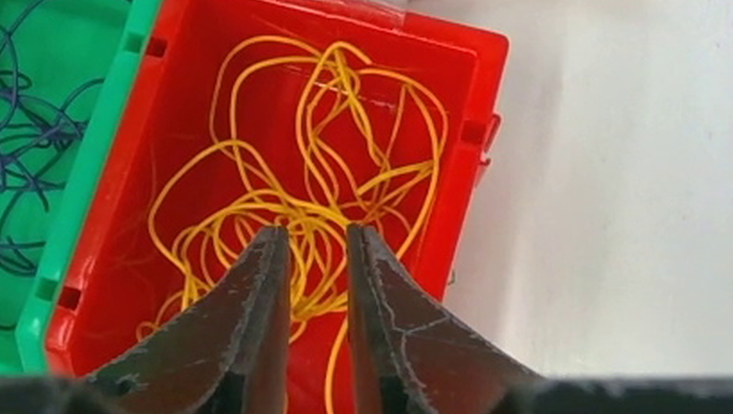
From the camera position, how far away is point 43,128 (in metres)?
0.334

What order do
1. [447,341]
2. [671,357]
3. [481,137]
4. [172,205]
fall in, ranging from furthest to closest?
[671,357] > [172,205] > [481,137] > [447,341]

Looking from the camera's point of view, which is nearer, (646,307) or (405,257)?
(405,257)

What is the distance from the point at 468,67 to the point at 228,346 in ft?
0.619

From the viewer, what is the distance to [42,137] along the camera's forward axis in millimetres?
332

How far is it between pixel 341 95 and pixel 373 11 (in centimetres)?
5.3

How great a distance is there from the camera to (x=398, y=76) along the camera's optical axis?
0.924 ft

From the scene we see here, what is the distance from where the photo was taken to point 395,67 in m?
0.276

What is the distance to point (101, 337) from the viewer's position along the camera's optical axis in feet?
0.872

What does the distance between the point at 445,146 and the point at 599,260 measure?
9.6cm

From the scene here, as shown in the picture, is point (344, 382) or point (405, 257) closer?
point (405, 257)

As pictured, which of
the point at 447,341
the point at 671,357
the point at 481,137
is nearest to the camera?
the point at 447,341

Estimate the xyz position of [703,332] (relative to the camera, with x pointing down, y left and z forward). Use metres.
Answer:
(0.048, -0.130, 0.311)

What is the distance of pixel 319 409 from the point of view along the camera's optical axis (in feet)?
0.984

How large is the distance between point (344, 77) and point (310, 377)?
0.119m

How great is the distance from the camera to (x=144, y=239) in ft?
0.905

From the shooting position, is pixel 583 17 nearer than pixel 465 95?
No

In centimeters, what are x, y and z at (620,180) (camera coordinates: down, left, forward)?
(-1.1, -10.3, 32.0)

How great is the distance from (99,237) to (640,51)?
229 mm

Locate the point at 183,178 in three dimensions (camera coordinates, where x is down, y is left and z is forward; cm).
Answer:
(-1.1, 6.9, 29.0)

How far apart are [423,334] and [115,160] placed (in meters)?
0.192

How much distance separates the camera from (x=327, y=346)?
0.307 meters

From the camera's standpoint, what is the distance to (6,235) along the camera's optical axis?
0.331 metres
